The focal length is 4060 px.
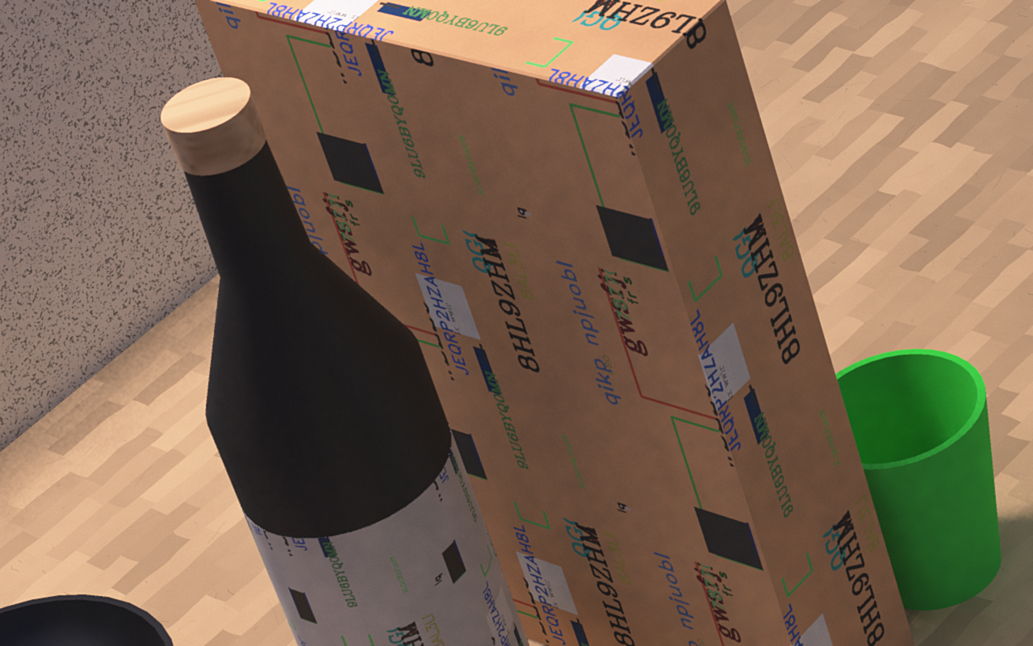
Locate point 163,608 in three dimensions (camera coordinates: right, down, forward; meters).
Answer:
(-0.139, 0.112, 1.596)

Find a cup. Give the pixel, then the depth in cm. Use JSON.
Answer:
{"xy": [927, 471], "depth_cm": 142.1}

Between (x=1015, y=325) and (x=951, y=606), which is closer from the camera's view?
(x=951, y=606)

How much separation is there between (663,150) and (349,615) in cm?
20.2

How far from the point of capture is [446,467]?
136.6cm

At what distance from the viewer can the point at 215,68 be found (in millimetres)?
1746

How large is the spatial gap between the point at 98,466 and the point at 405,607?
1.135 feet

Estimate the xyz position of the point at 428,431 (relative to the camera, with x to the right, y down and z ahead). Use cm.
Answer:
(-2.9, 3.6, 135.4)

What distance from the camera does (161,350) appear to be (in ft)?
5.713

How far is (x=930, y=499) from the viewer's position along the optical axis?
143.0 cm

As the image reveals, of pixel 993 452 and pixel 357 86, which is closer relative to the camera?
pixel 357 86

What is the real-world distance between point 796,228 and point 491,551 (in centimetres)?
33.1

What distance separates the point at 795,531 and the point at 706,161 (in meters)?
0.151

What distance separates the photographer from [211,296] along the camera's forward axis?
1764 mm

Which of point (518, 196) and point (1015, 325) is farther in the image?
point (1015, 325)

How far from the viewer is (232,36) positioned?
139.5 cm

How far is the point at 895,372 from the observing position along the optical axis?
1.472 meters

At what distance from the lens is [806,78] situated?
177.2 cm
